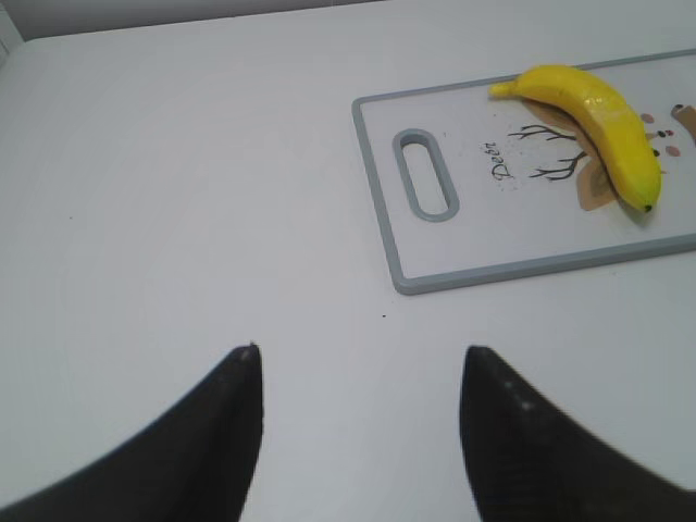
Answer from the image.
How far does the TCP still need to travel forward to reach the level of the banana seen at (x=571, y=89)?
Answer: 15.3in
What planar nudge makes the fingers point straight at the banana seen at (x=571, y=89)?
Answer: Right: 7.4in, up: 1.4in
My fingers vs the cutting board seen at (x=530, y=206): how far apart, left to right?
Answer: Right: 5.5in
